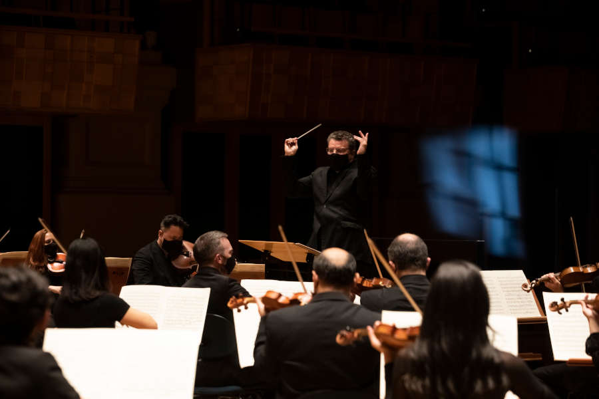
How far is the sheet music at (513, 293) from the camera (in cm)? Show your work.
Edges: (481, 271), (544, 317)
Actual size ≈ 47.1 cm
Size in the image = √((544 - 481)² + (317 - 271)²) = 78 px
Focal length ≈ 1690 px
Distance from the camera = focal length × actual size / size in the image = 1690 × 47.1 / 78 = 1020.5 cm
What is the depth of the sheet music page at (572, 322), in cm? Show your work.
Edges: (567, 292), (567, 361)
Actual size ≈ 36.0 cm
Size in the image = 361 - 292 = 69 px
Distance from the camera = focal length × actual size / size in the image = 1690 × 36.0 / 69 = 881.7 cm
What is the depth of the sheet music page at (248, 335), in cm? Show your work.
Edges: (244, 306), (251, 366)
Actual size ≈ 31.4 cm
Size in the image = √((251 - 244)² + (366 - 306)²) = 60 px
Distance from the camera = focal length × actual size / size in the image = 1690 × 31.4 / 60 = 884.4 cm
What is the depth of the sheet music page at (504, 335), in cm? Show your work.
Edges: (502, 315), (503, 351)
Actual size ≈ 14.3 cm
Size in the image = √((503 - 502)² + (351 - 315)²) = 36 px
Distance from the camera = focal length × actual size / size in the image = 1690 × 14.3 / 36 = 671.3 cm
